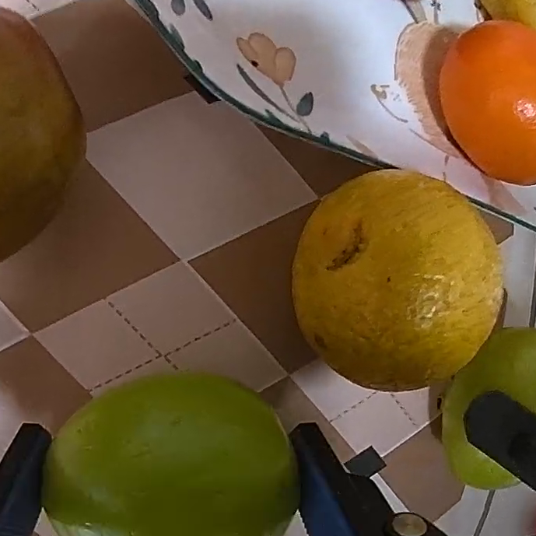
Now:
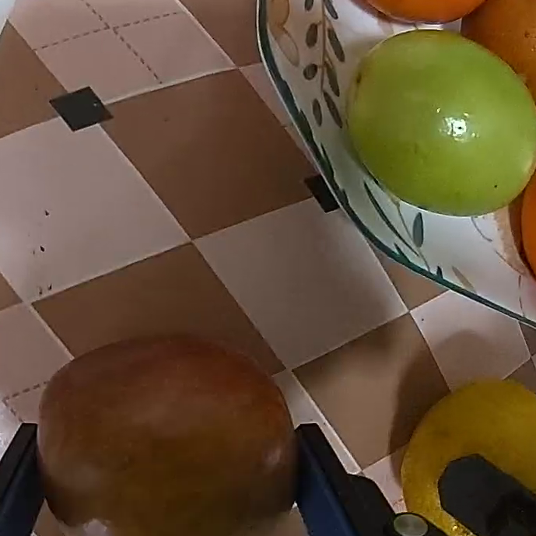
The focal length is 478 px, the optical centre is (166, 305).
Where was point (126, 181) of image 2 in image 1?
hidden
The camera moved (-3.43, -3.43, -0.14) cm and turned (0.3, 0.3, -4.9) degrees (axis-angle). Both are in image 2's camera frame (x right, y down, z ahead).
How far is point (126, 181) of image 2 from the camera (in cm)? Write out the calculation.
In image 1: hidden, so can't triangulate
Depth by eye: about 14.0 cm
